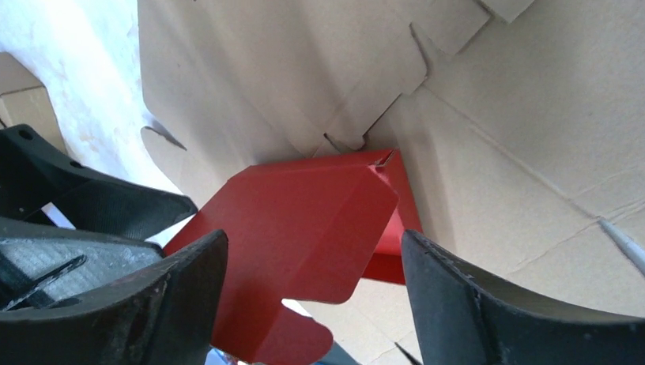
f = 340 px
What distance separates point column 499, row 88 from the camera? 14.6 cm.
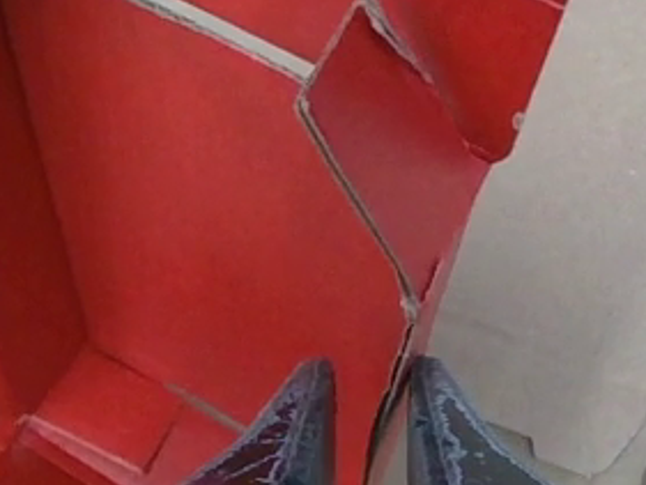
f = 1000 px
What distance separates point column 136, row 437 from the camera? 19.7 cm.
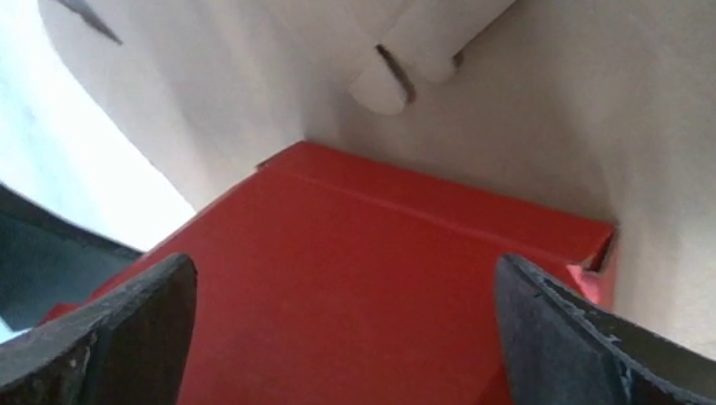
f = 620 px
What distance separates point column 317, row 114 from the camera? 23.7 cm.
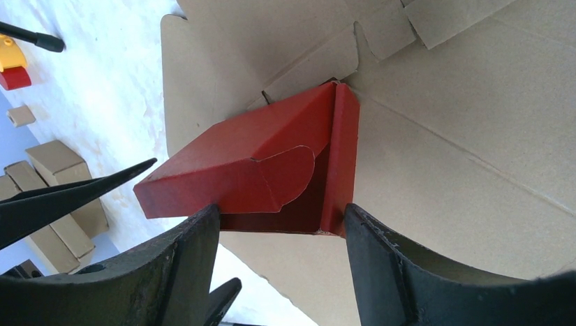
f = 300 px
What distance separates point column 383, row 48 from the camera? 15.6 cm.
